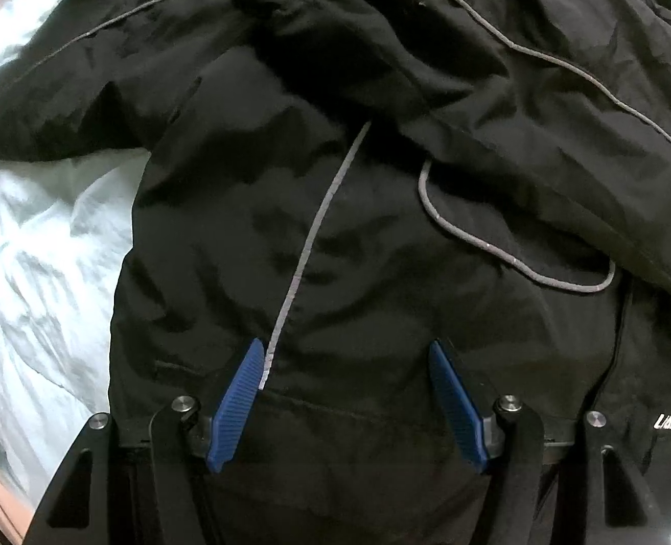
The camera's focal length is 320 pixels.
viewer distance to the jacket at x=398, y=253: 5 inches
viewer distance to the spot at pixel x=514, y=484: 2 inches
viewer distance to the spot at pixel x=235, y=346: 5 inches
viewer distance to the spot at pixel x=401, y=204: 5 inches
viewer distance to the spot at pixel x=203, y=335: 5 inches
